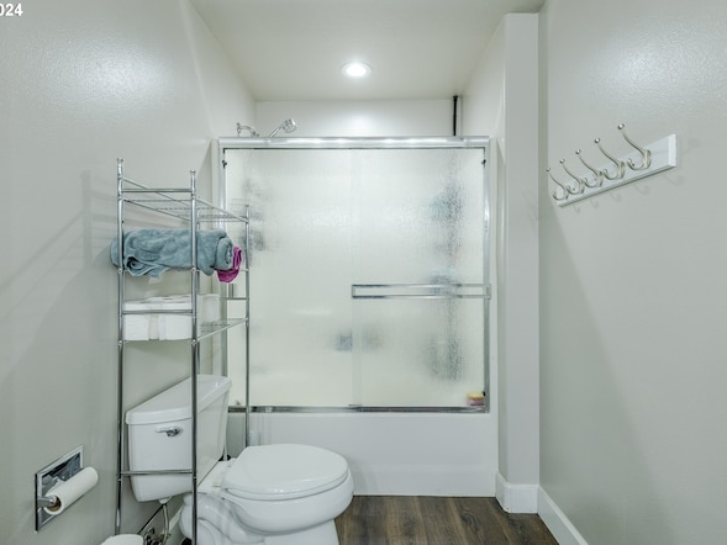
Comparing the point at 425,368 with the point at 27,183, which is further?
the point at 425,368

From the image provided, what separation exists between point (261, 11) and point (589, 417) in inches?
88.7

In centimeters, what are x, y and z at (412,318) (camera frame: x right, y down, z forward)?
(26, 24, 225)

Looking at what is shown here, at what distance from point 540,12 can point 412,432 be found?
2.13m

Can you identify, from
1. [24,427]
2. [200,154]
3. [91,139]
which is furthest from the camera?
[200,154]

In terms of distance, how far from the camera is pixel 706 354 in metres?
1.06

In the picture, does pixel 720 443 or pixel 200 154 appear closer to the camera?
pixel 720 443

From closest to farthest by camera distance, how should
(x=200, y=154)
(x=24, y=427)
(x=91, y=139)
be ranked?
(x=24, y=427)
(x=91, y=139)
(x=200, y=154)

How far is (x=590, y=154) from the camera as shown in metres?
1.57

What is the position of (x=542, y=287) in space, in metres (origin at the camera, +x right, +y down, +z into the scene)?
(0.84, 0.07, 2.02)

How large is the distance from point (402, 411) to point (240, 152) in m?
1.60

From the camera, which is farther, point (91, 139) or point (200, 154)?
point (200, 154)

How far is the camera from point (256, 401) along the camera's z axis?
2.26 meters

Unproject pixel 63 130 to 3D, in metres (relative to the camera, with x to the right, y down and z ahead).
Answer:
(-0.79, -0.37, 1.12)

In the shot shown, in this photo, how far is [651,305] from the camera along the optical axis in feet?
4.10

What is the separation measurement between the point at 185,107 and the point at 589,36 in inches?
64.6

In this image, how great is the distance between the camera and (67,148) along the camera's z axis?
1134 mm

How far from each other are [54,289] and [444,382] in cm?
176

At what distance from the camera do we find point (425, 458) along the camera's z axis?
2.20m

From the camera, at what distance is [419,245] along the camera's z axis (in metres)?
2.24

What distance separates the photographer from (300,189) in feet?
7.40

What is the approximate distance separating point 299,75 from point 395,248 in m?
1.33

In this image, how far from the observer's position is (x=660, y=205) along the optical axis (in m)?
1.20
